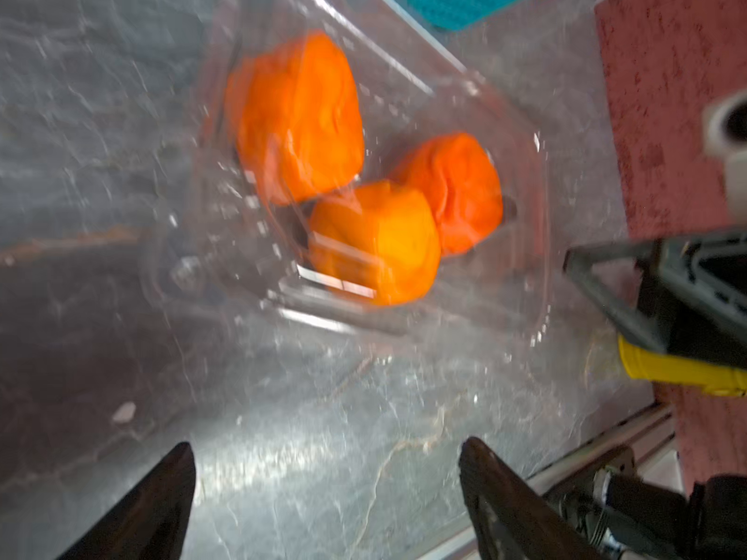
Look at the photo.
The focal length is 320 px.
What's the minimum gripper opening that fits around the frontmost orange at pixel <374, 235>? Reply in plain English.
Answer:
Roughly 7.0 centimetres.
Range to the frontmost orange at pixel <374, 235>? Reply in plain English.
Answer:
I'd estimate 15.8 centimetres.
